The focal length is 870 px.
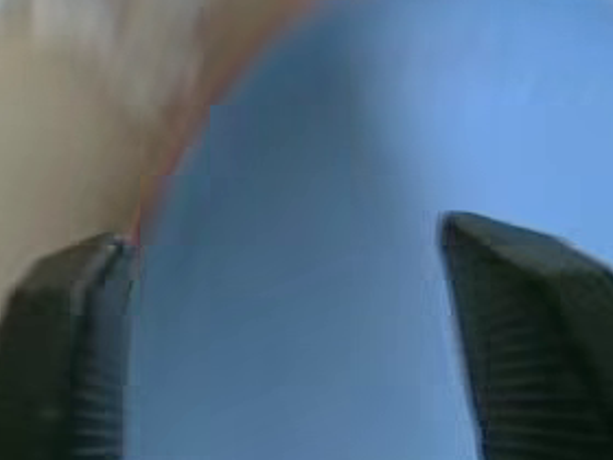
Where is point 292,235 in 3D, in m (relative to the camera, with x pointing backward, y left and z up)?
(-0.181, 0.003, -0.001)

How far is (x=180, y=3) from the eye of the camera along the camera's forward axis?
6.99 inches

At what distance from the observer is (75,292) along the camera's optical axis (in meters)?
0.076

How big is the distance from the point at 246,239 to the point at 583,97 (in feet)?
0.343

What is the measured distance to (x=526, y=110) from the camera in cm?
22.3

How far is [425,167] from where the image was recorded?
205 mm

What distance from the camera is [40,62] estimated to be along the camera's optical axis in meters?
0.160

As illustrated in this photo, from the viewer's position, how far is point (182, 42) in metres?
0.177

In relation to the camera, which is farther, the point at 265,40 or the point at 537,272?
the point at 265,40

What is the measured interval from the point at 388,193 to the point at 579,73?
64 mm

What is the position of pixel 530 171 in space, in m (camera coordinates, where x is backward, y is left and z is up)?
(-0.227, -0.056, 0.015)

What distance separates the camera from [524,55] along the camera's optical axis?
0.216 metres

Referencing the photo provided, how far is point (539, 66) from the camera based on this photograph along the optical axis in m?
0.220

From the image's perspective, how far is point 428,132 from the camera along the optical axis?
0.672 ft

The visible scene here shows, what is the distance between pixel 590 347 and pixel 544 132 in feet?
0.536

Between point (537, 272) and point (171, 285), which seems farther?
point (171, 285)

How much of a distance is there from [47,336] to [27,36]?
0.104 m

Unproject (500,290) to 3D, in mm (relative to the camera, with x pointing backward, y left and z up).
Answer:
(-87, -19, -6)

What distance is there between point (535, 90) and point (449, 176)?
34 millimetres

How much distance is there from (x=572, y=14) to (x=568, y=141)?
0.108 feet
